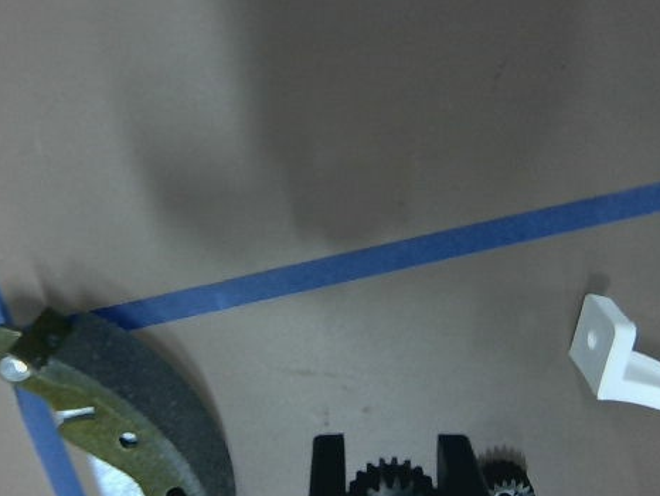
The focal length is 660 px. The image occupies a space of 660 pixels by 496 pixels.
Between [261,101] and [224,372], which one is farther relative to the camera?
[224,372]

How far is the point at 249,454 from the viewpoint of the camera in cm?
23.4

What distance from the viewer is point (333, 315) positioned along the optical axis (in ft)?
0.716

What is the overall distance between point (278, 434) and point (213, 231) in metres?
0.077

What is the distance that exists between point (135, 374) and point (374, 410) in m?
0.082

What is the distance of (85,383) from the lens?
187 mm

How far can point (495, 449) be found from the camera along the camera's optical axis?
0.782ft

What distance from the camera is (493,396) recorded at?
23.1 centimetres

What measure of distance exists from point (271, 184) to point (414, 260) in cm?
5.2

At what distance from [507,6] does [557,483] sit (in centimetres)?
17.1

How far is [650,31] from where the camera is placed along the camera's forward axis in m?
0.193

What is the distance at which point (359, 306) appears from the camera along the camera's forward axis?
0.218m

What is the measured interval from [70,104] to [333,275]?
95 mm

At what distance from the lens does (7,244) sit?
8.06 inches

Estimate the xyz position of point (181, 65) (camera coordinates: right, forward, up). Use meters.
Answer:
(-0.043, 0.190, 0.053)

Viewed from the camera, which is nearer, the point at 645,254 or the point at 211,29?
the point at 211,29

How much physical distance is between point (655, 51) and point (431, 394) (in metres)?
0.131

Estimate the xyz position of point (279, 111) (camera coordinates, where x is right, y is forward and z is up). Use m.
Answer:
(-0.015, 0.195, 0.041)

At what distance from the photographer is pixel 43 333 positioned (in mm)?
198

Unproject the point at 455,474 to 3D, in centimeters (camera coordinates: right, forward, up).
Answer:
(2.6, 13.7, -4.7)
